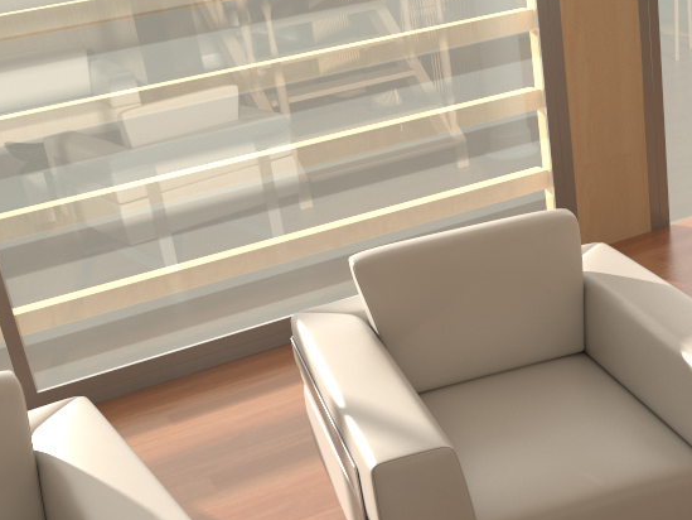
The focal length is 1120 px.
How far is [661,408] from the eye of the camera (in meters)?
2.40

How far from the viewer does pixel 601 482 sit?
7.26ft

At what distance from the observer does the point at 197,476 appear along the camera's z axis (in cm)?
333

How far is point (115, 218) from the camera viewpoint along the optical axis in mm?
3830

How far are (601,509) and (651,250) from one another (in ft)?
8.11

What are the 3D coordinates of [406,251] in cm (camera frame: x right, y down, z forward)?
(15, -2, 269)

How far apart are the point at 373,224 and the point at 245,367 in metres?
0.72

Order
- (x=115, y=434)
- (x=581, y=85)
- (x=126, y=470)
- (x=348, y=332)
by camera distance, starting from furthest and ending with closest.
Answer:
(x=581, y=85)
(x=348, y=332)
(x=115, y=434)
(x=126, y=470)

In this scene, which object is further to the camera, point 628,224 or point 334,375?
point 628,224

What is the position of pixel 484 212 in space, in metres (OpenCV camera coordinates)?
(0.54, -0.19, 4.37)

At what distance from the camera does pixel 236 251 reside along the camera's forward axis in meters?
4.02

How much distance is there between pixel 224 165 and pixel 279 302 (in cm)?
55

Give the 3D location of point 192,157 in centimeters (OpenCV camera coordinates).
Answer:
(-52, -35, 388)

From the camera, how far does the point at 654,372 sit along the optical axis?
2.41 m

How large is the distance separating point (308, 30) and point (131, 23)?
60 centimetres

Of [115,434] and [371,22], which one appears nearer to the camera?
[115,434]

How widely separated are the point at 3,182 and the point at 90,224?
301 mm

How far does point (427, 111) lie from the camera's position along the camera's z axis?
13.7 feet

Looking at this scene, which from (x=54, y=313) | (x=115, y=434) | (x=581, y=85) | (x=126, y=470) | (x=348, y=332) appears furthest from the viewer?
(x=581, y=85)

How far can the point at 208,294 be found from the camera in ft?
13.2

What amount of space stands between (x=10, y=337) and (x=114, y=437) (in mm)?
1577

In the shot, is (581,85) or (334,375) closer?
(334,375)

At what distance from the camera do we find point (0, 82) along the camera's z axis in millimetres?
3594
